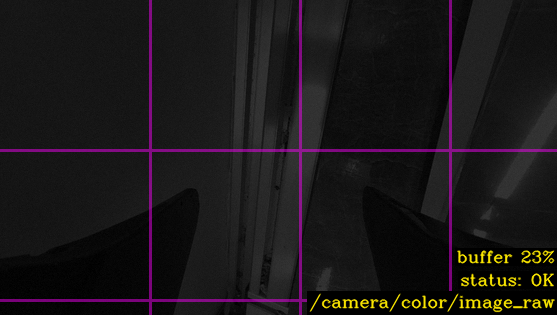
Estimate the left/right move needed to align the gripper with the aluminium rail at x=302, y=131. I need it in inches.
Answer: right 0.5in
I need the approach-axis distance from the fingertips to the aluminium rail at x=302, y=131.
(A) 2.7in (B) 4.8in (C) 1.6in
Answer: (C)
